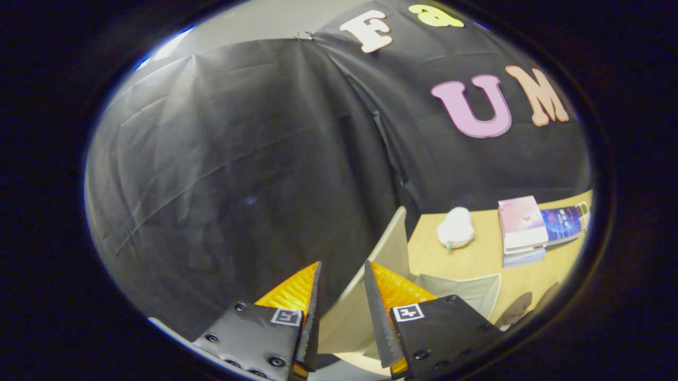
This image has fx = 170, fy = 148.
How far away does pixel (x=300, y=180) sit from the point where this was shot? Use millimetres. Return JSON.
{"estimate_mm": 507}

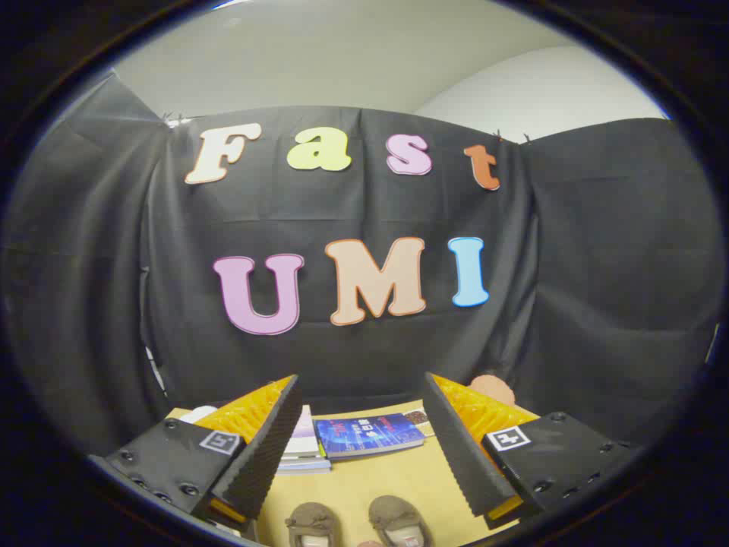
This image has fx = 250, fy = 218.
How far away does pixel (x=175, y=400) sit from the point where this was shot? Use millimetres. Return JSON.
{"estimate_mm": 703}

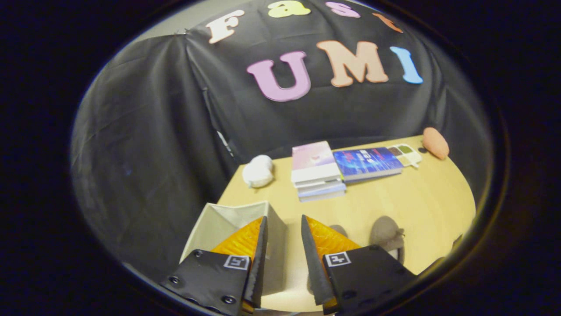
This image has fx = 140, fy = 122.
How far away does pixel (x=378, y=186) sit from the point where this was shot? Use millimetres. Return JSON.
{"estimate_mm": 461}

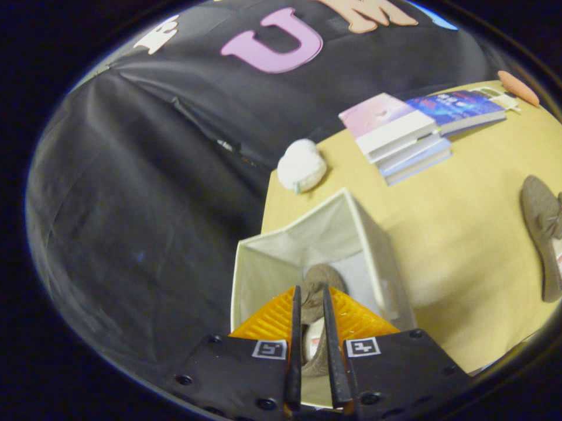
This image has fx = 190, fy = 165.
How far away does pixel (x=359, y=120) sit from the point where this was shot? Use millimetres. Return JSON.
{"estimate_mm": 405}

